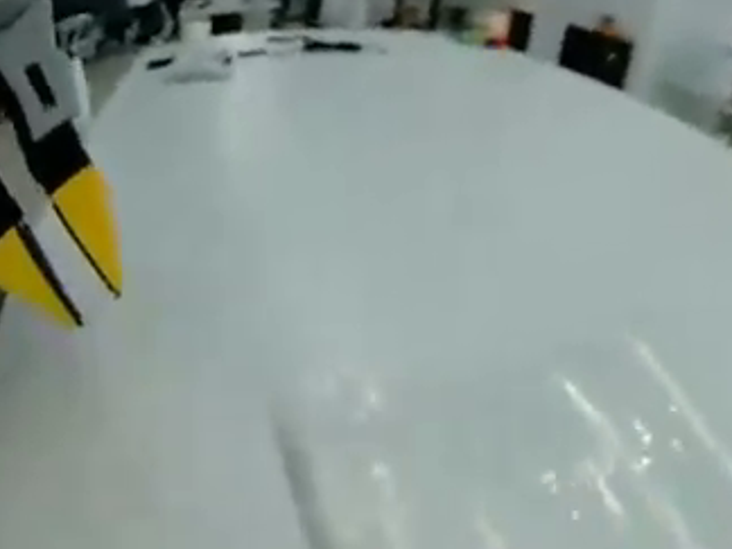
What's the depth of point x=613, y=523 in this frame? 6.2in
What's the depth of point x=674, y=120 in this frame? 35.1in
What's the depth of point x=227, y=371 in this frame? 8.6in
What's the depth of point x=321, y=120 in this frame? 21.0in
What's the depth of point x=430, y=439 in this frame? 7.6in
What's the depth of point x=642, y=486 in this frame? 6.8in
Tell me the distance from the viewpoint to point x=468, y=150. 19.2in
